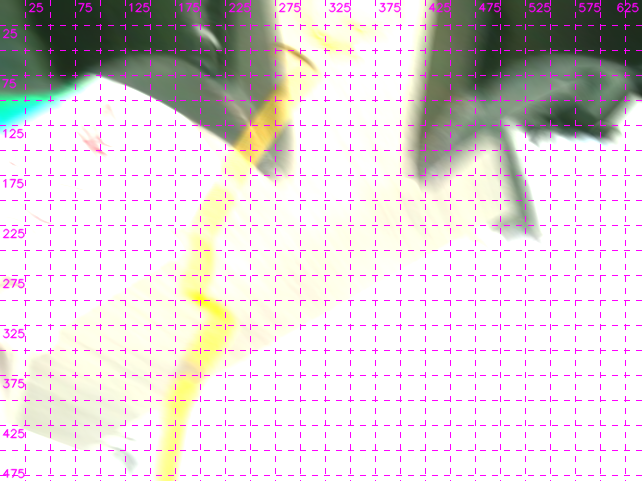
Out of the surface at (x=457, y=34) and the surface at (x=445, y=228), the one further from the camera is the surface at (x=445, y=228).
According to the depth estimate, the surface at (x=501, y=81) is 7 centimetres from the camera.
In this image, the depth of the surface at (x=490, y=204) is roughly 64 centimetres.
